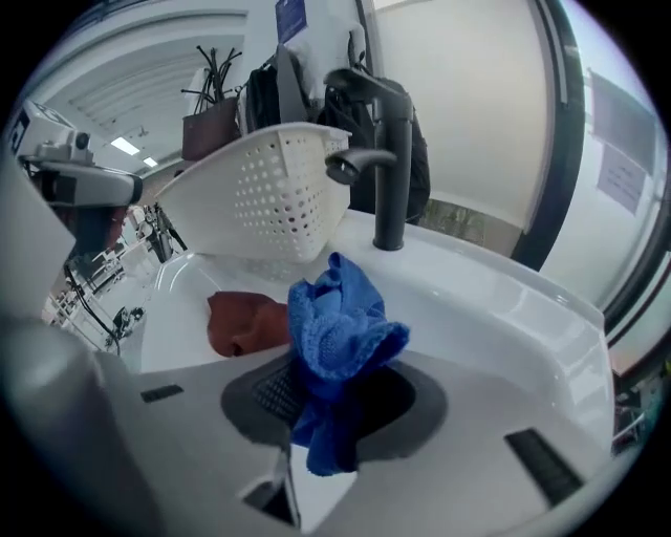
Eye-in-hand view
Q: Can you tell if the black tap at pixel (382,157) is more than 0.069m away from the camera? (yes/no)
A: yes
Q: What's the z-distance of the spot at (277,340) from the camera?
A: Approximately 0.218m.
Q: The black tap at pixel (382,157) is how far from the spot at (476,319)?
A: The distance is about 0.180m.
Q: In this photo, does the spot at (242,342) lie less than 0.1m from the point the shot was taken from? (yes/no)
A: no
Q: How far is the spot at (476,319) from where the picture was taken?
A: It's roughly 0.121m from the lens.
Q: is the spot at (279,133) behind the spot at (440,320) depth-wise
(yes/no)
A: no
